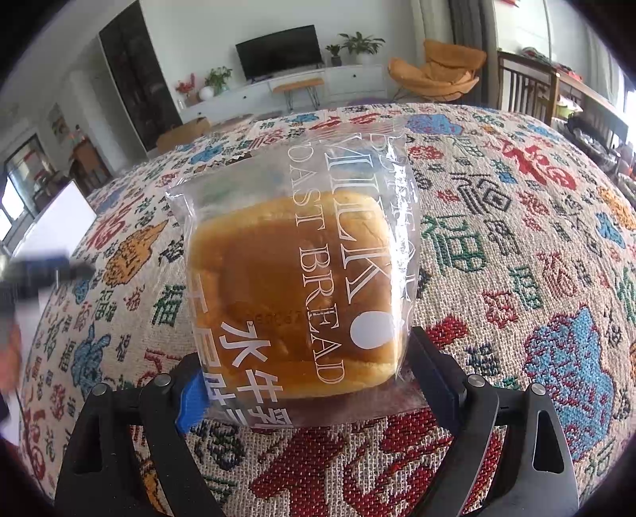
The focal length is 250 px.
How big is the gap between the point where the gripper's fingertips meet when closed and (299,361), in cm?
5.1

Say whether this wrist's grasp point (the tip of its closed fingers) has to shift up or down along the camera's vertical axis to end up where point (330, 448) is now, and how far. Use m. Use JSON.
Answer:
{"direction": "down", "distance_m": 0.049}

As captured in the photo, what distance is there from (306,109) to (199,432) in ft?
8.72

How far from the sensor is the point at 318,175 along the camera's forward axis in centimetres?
8.8

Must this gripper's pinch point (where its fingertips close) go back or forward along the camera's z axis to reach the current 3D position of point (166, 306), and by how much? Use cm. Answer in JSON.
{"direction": "forward", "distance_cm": 3.4}

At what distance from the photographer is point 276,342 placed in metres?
0.08

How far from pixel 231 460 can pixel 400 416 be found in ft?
0.28

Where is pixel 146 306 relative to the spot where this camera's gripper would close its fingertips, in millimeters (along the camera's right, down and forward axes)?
(-140, -1, 38)

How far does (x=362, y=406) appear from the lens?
0.283ft

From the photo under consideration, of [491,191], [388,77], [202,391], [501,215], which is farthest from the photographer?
[388,77]

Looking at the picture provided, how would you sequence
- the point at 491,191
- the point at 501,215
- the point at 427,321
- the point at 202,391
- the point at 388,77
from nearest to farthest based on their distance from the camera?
1. the point at 202,391
2. the point at 427,321
3. the point at 501,215
4. the point at 491,191
5. the point at 388,77

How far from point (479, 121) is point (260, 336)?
451 millimetres

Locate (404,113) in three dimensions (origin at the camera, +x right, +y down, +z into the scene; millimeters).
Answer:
(148, -247, 332)

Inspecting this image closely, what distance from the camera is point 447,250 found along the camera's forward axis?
14.6 cm

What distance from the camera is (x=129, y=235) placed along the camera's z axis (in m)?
0.26

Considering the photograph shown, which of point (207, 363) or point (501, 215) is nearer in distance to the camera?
point (207, 363)

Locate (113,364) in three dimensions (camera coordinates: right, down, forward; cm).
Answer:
(-16.0, 8.1, 13.5)

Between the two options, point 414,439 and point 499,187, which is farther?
point 499,187

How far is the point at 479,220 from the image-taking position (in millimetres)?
157

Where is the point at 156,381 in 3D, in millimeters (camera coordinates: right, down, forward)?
(-55, 41, 66)

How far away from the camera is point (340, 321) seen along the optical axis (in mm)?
78

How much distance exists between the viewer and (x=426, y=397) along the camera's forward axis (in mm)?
74

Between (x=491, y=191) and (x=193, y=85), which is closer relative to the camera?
(x=491, y=191)

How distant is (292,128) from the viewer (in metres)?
0.35

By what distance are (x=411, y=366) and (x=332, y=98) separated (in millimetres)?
2733

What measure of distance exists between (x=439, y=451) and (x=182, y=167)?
1.555 feet

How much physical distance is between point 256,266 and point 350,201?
0.128ft
